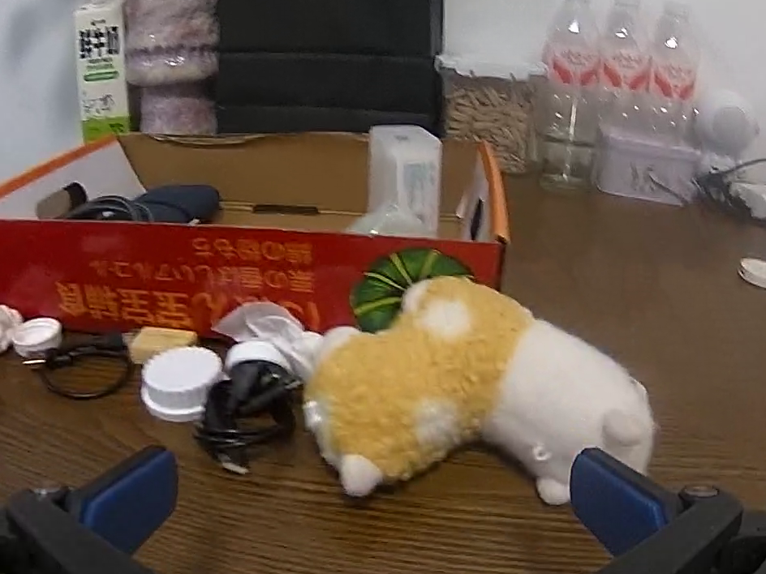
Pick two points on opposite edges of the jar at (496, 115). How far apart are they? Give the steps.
Real size ≈ 9.9 cm
Edges: (445, 111), (534, 118)
Size in the image = √((534 − 445)² + (118 − 111)²) = 89 px
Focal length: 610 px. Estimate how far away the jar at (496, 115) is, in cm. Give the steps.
Depth = focal length × real size ÷ size in the image = 610 × 9.9 ÷ 89 = 67.9 cm
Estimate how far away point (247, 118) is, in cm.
69.0
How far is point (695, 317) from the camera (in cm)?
37.0
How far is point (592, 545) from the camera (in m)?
0.206
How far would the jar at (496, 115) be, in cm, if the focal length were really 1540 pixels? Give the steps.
Depth = focal length × real size ÷ size in the image = 1540 × 9.9 ÷ 89 = 171.3 cm
